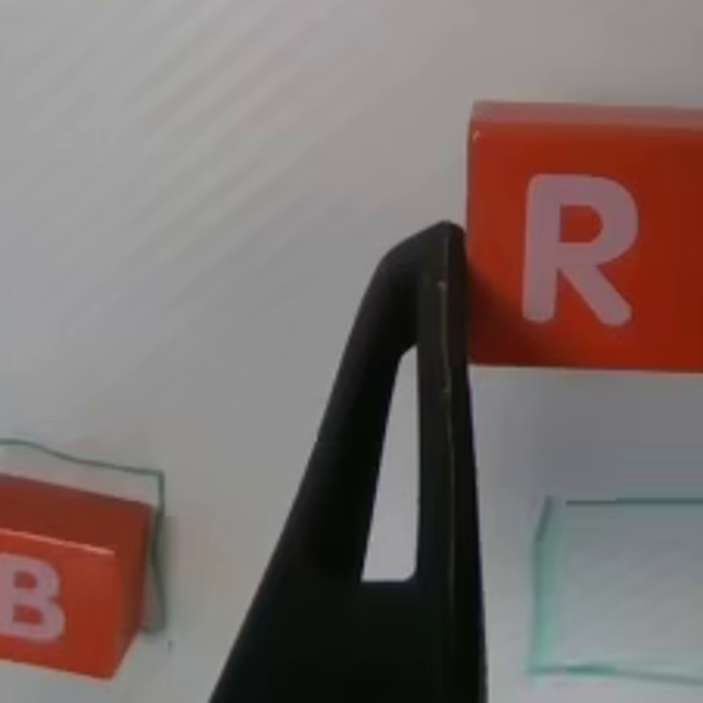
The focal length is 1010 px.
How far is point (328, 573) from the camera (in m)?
0.082
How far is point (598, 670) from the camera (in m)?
0.195
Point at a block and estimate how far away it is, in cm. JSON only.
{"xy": [601, 181], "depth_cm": 11.2}
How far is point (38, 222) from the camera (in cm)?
16.7
